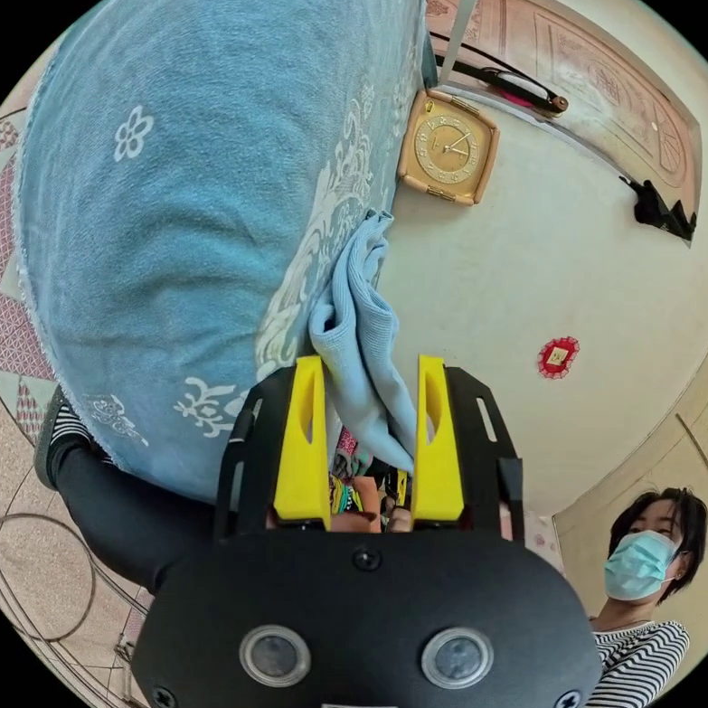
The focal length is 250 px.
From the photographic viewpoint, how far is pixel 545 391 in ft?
4.458

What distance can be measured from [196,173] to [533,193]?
4.377ft

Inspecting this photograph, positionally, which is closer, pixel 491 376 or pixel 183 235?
pixel 183 235

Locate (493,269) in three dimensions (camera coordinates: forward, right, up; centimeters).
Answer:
(107.0, 66.5, 41.1)

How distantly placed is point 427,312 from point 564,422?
1422 millimetres

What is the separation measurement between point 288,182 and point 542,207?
4.315 feet

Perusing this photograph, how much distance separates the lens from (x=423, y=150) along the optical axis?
75.8cm

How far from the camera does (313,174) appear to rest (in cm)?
13.4

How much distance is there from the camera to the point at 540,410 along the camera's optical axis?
1439mm

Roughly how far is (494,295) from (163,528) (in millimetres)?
1407

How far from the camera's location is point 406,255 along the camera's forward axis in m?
1.114

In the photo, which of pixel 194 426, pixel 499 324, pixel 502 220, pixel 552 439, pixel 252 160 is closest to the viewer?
pixel 252 160

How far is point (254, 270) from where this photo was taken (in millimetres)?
122

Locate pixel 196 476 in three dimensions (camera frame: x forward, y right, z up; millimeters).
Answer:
(235, -181, -137)

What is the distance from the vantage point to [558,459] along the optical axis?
168.6 cm

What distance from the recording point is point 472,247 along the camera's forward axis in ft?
3.399

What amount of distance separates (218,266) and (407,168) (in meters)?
0.969

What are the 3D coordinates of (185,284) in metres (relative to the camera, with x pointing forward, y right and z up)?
(0.110, -0.085, 0.036)

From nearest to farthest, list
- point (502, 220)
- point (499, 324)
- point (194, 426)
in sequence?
point (194, 426) < point (502, 220) < point (499, 324)

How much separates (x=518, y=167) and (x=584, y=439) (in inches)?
82.75

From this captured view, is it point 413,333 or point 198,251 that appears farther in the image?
point 413,333

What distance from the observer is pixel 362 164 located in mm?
270

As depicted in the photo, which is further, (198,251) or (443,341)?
(443,341)
